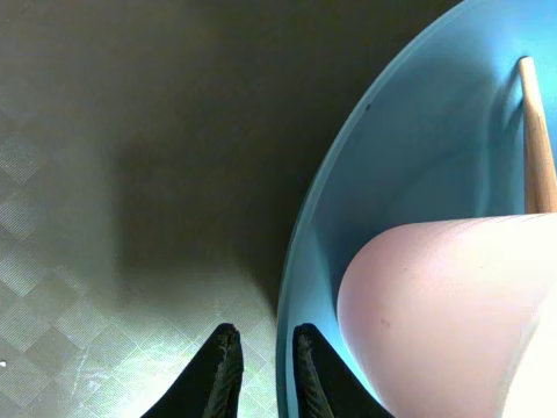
The distance between the lens and the spot at (x=370, y=239) is 5 in.
The camera is separated from the spot at (x=51, y=384) by 5 in.
The camera is separated from the spot at (x=156, y=321) by 5 in.
The distance separating the spot at (x=215, y=36) and the spot at (x=454, y=186) is roughly 4 in.
Relative to the camera, the spot at (x=454, y=186) sits at a depth of 5 in.
The z-distance from the camera to the spot at (x=268, y=105) is 5 in.
The real-world distance between the spot at (x=51, y=384) and the spot at (x=370, y=239) is approximately 4 in.
The actual distance between the spot at (x=268, y=105) and the spot at (x=156, y=321) is close to 3 in.
